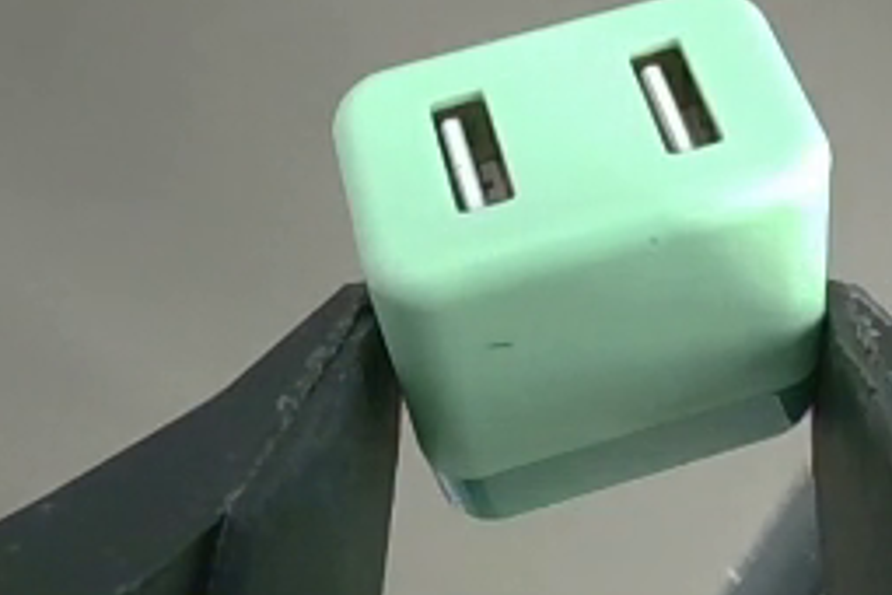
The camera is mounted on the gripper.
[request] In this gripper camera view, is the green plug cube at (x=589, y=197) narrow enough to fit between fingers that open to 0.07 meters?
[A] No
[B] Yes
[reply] B
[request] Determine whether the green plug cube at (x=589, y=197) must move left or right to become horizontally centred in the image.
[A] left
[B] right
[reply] A
